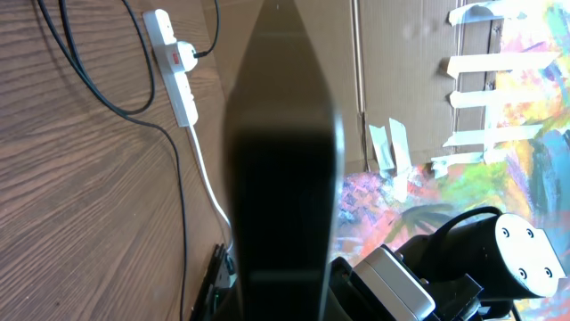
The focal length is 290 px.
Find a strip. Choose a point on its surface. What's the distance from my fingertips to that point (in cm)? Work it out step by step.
Where the fingertips would meet: pixel (282, 263), depth: about 9.5 cm
Strip: pixel (469, 137), depth: about 100.3 cm
Ahead = object depth - fingertip depth = 100.3 - 9.5 = 90.8 cm
Right of the fingertips: about 64.4 cm
Down from the fingertips: about -11.5 cm
Distance = sqrt(ahead^2 + right^2 + down^2) = sqrt(90.8^2 + 64.4^2 + (-11.5)^2) = 111.9 cm
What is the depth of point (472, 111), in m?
0.962
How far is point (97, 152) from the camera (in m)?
0.332
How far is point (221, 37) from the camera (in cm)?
87.0
